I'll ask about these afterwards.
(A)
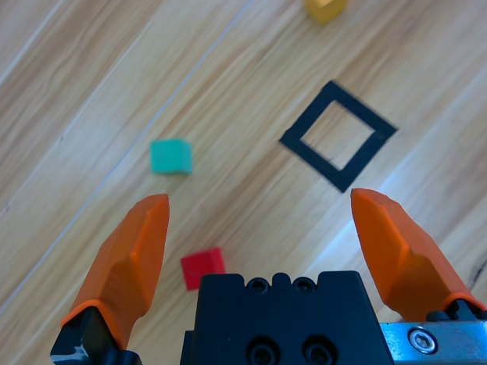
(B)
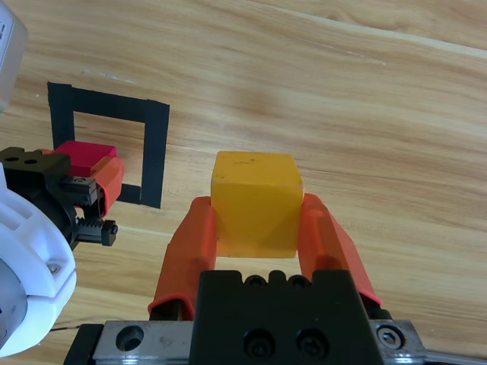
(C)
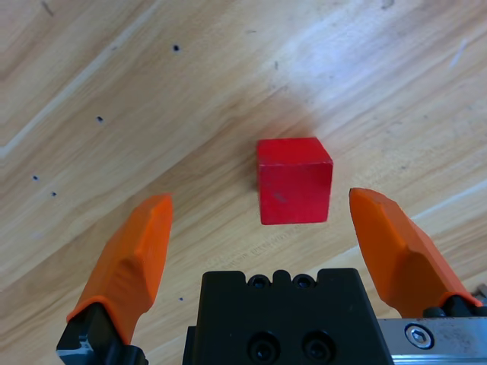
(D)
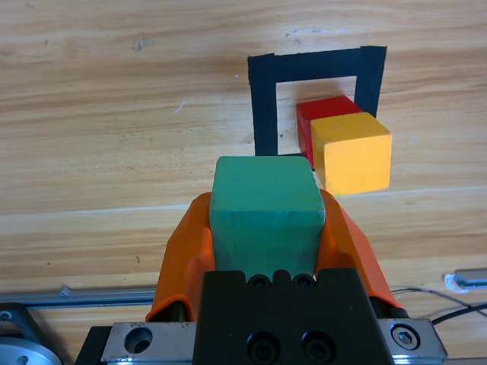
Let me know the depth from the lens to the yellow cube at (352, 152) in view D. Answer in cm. about 17.6 cm
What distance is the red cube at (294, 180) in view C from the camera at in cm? about 16.6 cm
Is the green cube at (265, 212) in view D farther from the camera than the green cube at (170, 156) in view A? no
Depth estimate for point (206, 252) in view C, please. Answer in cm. about 24.3 cm
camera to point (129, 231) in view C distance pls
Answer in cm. about 10.5 cm
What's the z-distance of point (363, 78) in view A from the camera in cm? about 38.1 cm
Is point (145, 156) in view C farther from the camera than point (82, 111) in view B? no
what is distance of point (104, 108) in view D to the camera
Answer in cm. about 24.5 cm
